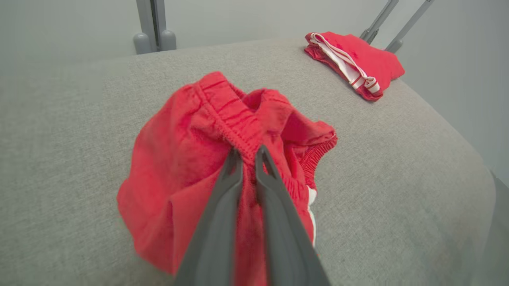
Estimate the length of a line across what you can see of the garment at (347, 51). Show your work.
Physical size ~ 15.8 cm
Opposite edges: (324, 33), (389, 84)
Size in the image = sqrt((389 - 324)**2 + (84 - 33)**2) = 83 px
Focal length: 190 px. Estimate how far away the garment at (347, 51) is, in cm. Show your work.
Distance = focal length * physical size / size in the image = 190 * 15.8 / 83 = 36.2 cm
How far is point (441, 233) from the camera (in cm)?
22.6
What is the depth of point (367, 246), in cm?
19.0
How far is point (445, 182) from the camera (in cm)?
27.3
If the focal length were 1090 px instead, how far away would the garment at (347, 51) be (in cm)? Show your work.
Distance = focal length * physical size / size in the image = 1090 * 15.8 / 83 = 207.5 cm
